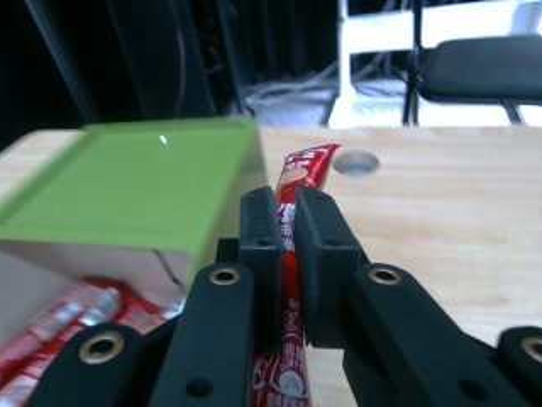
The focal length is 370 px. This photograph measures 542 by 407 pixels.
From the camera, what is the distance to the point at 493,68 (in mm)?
872

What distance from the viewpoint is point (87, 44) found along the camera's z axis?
137.0 cm

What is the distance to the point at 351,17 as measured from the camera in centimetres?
166.8

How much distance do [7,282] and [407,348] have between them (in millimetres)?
231

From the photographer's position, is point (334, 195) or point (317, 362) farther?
point (334, 195)

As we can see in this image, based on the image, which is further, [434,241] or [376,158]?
[376,158]

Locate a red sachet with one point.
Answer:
[300,173]

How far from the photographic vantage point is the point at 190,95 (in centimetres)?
154.9

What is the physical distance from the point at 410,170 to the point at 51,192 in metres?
0.33

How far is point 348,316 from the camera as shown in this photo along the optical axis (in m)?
0.07

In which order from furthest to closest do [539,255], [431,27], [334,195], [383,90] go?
[383,90] > [431,27] > [334,195] > [539,255]

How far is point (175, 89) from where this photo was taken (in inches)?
59.74

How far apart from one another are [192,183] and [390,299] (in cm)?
14.7

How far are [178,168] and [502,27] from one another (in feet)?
5.48

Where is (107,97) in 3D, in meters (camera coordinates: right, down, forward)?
(-0.689, -0.446, 1.503)

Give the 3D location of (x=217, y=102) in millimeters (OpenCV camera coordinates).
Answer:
(-264, -494, 1792)

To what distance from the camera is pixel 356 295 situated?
7.0cm

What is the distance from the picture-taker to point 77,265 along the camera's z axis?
0.24m
